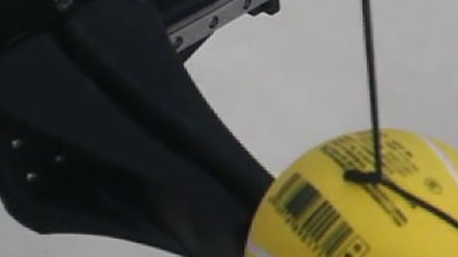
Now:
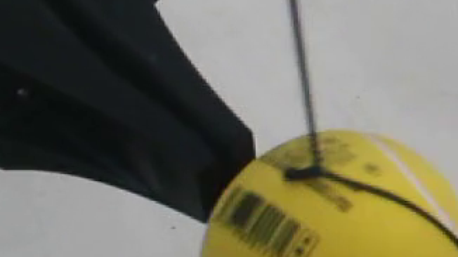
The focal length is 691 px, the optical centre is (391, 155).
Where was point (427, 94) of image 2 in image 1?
hidden
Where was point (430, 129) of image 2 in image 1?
hidden
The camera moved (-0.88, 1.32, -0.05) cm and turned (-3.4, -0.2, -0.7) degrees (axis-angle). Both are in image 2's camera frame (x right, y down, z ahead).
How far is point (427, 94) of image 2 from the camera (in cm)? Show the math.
Match in image 1: hidden, so can't triangulate
Depth ≈ 48.2 cm
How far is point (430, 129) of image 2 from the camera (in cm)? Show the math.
Match in image 1: hidden, so can't triangulate
Depth ≈ 45.6 cm
